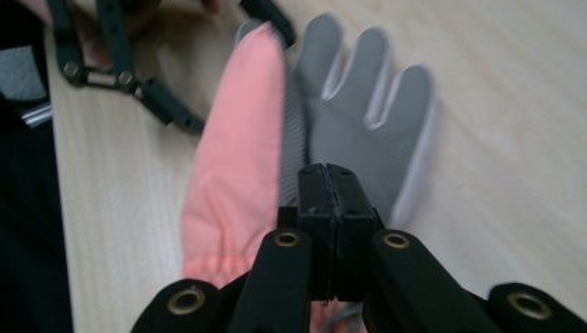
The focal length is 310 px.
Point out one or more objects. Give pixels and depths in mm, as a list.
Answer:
- glove (362, 107): 157 mm

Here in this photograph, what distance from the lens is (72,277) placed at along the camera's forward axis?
0.521 ft

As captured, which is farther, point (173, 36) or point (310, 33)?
point (173, 36)

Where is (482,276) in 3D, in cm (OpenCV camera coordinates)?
(8.4, 4.9, 13.8)

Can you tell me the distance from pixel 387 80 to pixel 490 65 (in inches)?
3.01

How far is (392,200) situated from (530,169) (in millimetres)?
87

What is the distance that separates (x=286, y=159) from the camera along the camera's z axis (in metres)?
0.136

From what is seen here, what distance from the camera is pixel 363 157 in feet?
0.465

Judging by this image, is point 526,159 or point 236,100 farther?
point 526,159

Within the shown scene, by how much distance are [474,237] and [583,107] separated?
102 mm

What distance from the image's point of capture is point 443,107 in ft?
0.588

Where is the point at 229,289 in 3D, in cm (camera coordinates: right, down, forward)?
(-1.3, 2.6, 6.4)

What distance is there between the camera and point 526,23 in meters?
0.201

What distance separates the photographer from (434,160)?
0.165 metres

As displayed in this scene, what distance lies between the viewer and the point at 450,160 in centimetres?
16.4

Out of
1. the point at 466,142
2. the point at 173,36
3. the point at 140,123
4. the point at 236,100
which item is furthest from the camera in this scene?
the point at 173,36

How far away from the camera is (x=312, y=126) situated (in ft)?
0.521

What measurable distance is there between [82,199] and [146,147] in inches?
1.82
